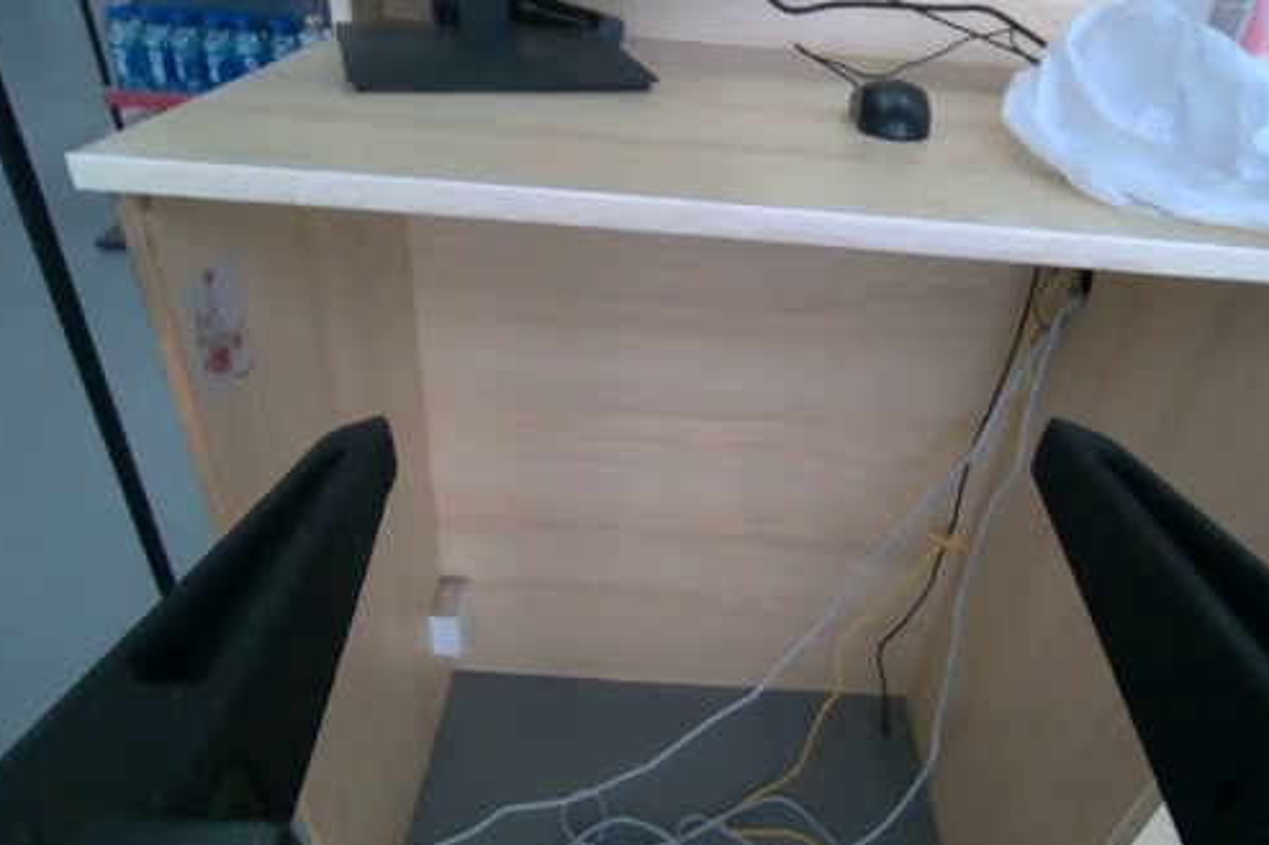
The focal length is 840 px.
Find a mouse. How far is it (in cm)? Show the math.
Position in the image: (890, 109)
Endpoints: (848, 104), (930, 113)
Apparent size = sqrt((930 - 848)**2 + (113 - 104)**2) = 82 px
Physical size ~ 5.5 cm
Depth = focal length * physical size / apparent size = 840 * 5.5 / 82 = 56.3 cm
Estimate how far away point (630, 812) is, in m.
1.16
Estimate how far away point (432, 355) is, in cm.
96.7
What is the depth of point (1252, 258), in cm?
42.4
